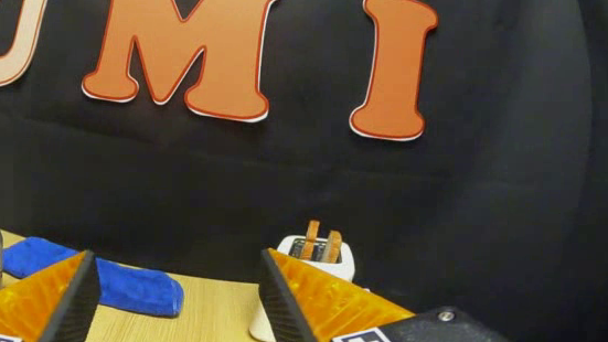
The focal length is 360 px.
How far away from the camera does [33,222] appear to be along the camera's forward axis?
1.825 ft

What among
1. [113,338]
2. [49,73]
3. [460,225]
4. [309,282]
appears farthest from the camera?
[460,225]

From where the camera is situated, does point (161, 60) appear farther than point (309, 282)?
Yes

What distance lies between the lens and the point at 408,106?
59.0 centimetres

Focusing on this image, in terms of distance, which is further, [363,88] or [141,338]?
[363,88]

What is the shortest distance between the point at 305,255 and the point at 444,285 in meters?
0.380

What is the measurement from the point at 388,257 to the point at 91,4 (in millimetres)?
803

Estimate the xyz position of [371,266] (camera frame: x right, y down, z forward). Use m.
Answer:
(0.143, 0.211, 0.669)

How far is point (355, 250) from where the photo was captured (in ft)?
2.160

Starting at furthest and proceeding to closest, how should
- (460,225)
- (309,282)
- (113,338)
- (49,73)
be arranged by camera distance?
(460,225) > (49,73) > (113,338) > (309,282)

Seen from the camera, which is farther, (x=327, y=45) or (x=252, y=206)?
(x=252, y=206)

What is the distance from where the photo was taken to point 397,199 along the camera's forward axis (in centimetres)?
63.2

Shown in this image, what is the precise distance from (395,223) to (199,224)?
0.359 m

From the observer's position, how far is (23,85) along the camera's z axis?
1.675 ft

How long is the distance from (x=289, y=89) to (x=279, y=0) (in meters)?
0.179

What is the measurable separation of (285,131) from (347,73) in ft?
0.499

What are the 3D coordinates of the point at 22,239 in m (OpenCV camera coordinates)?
(-0.538, 0.196, 0.540)

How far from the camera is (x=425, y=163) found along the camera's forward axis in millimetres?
618

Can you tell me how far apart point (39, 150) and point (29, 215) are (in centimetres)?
16.3

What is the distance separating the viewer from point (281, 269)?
0.143 m

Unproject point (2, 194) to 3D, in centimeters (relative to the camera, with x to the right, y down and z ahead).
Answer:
(-59.6, 9.2, 53.2)

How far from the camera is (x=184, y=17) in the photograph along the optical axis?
533 mm

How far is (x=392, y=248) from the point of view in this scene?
2.164ft
